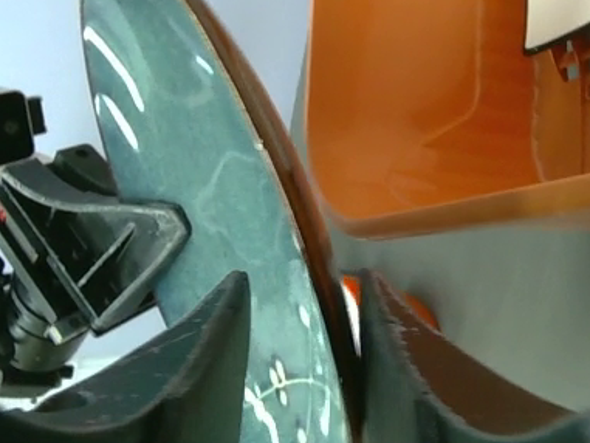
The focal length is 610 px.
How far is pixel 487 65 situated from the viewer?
1.133 ft

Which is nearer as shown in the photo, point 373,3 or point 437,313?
point 373,3

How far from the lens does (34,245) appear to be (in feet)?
1.022

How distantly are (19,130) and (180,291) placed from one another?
155mm

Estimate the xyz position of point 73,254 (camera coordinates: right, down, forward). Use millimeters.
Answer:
(-112, 17, 313)

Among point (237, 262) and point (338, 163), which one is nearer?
point (237, 262)

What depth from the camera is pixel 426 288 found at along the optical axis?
19.36 inches

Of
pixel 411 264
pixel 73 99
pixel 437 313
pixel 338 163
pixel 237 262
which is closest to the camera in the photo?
pixel 237 262

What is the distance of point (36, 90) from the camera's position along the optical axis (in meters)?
0.779

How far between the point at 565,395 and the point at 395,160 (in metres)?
0.172

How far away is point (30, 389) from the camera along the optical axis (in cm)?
40.5

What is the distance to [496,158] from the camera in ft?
1.114

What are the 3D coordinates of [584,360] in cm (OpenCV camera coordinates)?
(16.4, 7.9, 33.9)

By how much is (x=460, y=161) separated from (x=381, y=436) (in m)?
0.250

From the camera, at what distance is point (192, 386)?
80 millimetres

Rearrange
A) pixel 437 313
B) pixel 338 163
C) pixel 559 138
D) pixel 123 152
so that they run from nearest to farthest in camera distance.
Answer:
1. pixel 123 152
2. pixel 338 163
3. pixel 559 138
4. pixel 437 313

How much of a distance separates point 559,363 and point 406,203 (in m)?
0.149

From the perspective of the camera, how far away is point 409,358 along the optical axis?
0.297 feet

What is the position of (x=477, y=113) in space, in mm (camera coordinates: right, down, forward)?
(105, -62, 342)

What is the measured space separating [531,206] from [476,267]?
0.288m

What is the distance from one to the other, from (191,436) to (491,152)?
11.72 inches

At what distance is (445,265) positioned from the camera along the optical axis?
18.57 inches

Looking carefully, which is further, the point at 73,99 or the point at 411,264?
the point at 73,99
